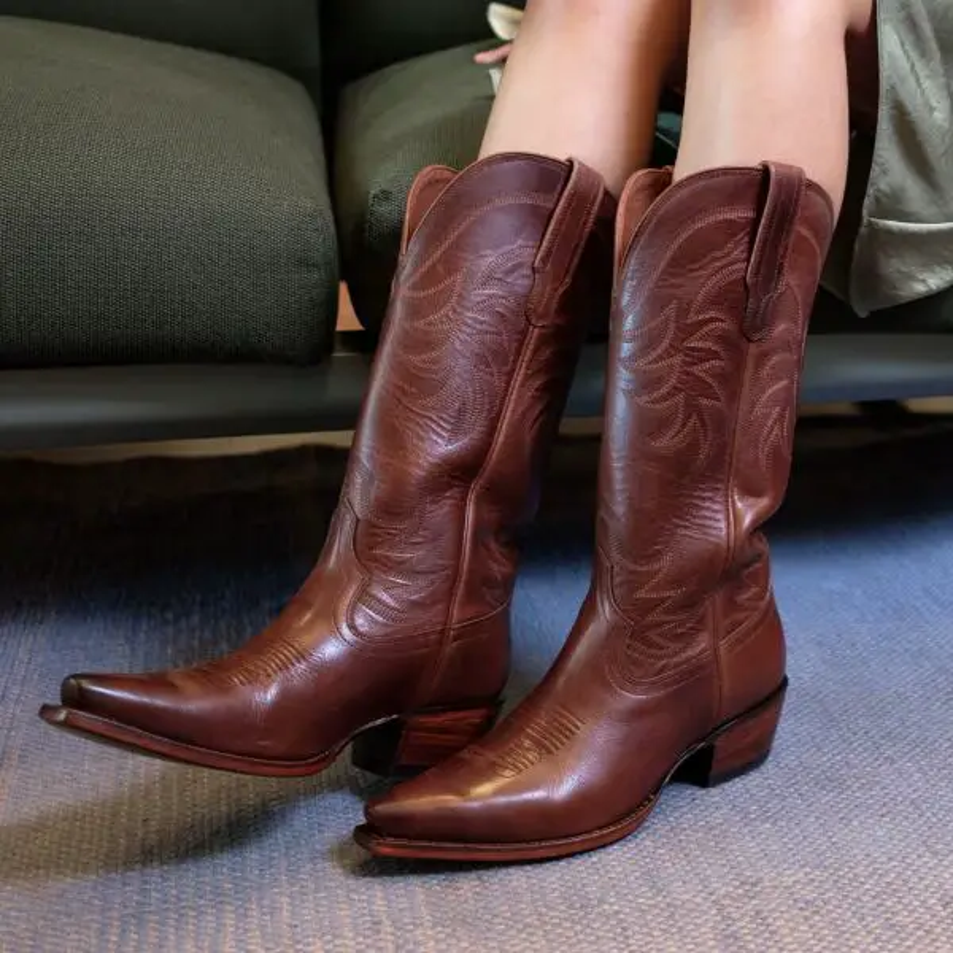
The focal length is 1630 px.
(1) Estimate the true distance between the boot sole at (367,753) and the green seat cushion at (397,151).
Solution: Around 0.43 metres, point to point.
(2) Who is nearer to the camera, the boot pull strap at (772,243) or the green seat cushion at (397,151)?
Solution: That would be the boot pull strap.
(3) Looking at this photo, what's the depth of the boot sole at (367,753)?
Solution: The camera is 1.03 metres from the boot sole at (367,753).
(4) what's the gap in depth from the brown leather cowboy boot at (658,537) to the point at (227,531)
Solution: About 0.45 metres further away.
